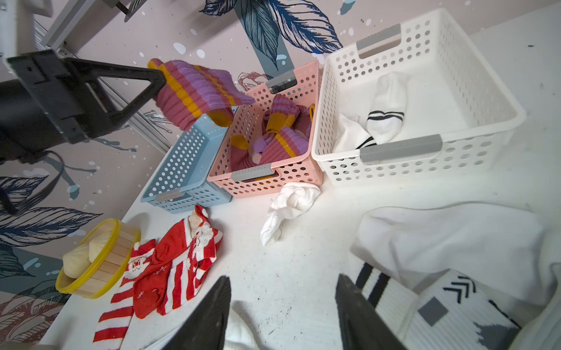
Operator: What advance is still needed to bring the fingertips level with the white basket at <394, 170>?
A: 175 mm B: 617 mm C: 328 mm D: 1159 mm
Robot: A: 175 mm
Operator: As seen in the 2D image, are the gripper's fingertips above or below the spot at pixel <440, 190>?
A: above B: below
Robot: B: below
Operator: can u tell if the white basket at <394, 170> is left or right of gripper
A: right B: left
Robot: A: right
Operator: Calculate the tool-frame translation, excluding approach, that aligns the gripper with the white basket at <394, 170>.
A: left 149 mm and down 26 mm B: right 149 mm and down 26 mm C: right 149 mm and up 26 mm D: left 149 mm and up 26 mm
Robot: B: right 149 mm and down 26 mm
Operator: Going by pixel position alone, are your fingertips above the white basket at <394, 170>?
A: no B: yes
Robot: A: no
